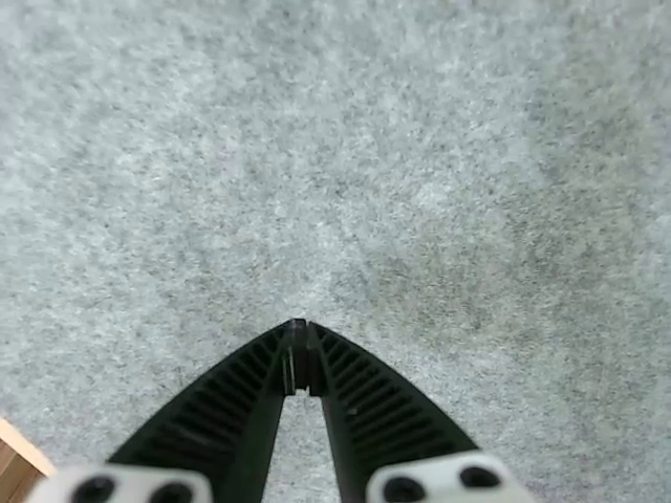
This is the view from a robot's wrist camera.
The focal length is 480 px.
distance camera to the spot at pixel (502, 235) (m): 0.154
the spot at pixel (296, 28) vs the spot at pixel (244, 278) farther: spot at pixel (244, 278)
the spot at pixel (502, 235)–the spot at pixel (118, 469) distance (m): 0.126
